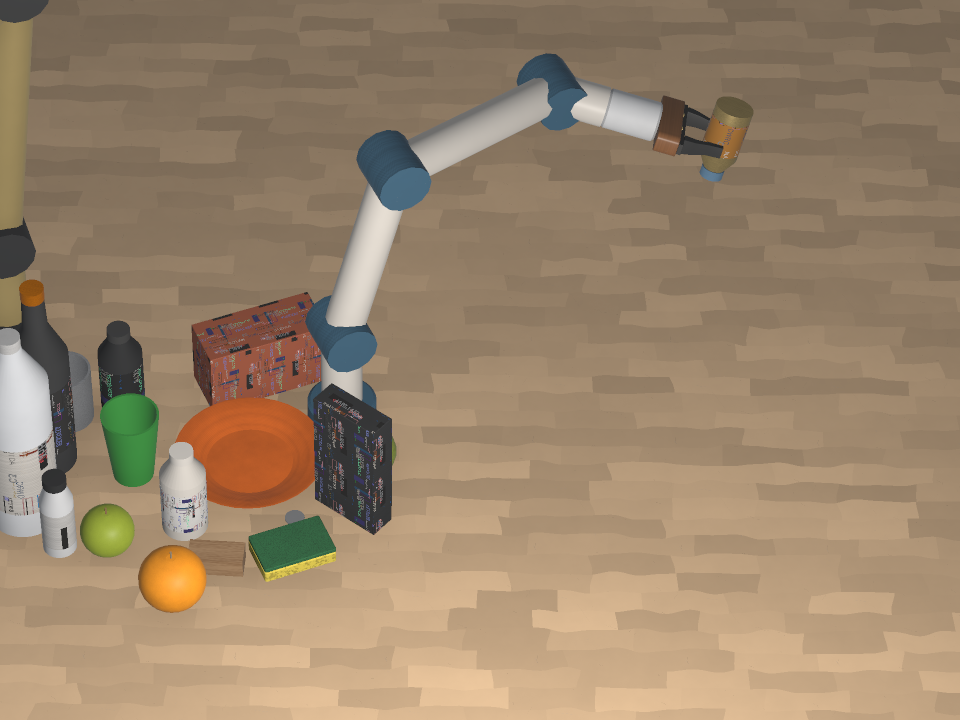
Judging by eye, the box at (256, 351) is 4.78 meters from the camera.
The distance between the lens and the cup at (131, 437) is 4.65 meters.
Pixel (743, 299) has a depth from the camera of 4.99 meters.
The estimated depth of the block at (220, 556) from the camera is 4.62 meters.
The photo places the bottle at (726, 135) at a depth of 4.74 meters.
